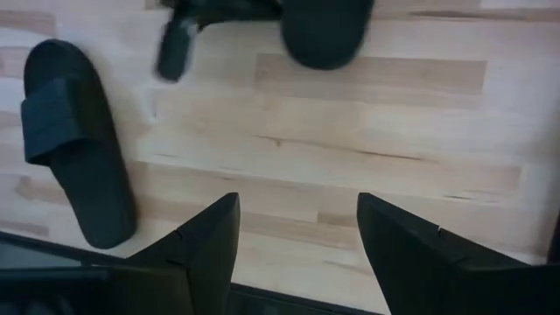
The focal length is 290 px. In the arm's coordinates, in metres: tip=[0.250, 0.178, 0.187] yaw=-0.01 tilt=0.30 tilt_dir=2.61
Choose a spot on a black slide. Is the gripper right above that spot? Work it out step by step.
Black slide: at (66, 121)
Spot straight below the gripper: (338, 135)
Gap right in the picture ≈ -0.285 m
Gap up in the picture ≈ 0.015 m
Picture right, in the arm's axes = (cos(yaw), sin(yaw)) = (cos(-0.01), sin(-0.01)) = (1.000, -0.010)
Picture up, in the arm's axes = (-sin(yaw), cos(yaw)) = (0.010, 1.000)
Move = gap right × picture right + gap up × picture up = -0.285 × (1.000, -0.010) + 0.015 × (0.010, 1.000) = (-0.285, 0.018) m
Target = tip + move = (0.250, 0.178) + (-0.285, 0.018) = (-0.035, 0.196) m
Distance to move = √((-0.285)² + 0.018²) = 0.286 m
Lined up (within 0.02 m)? 0.286 ≥ 0.02, so no
